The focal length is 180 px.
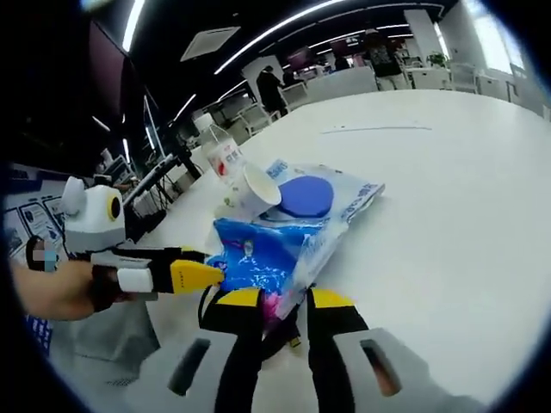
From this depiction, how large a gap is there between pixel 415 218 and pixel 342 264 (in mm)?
95

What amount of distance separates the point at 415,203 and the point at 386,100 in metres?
0.615

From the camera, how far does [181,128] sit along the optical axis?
175.95 inches

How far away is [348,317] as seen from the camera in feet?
0.247

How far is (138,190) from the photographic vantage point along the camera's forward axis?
0.443 metres

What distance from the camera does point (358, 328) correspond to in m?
0.065

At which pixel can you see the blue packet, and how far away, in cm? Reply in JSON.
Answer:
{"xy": [258, 258], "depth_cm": 16.2}

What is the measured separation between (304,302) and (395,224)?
121 millimetres

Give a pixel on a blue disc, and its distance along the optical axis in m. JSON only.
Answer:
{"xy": [305, 196], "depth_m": 0.249}

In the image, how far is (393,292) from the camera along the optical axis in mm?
118

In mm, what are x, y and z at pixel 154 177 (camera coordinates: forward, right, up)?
(483, -428, 106)

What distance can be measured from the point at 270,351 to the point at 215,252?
129 mm

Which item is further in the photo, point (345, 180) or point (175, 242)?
point (175, 242)

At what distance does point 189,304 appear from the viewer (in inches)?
7.69

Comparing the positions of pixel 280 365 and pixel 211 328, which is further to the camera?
pixel 280 365

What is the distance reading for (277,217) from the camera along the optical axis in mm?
247

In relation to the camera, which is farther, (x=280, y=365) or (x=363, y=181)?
(x=363, y=181)

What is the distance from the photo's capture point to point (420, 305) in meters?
0.096

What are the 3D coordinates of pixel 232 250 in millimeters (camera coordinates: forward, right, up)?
(188, -55, -45)
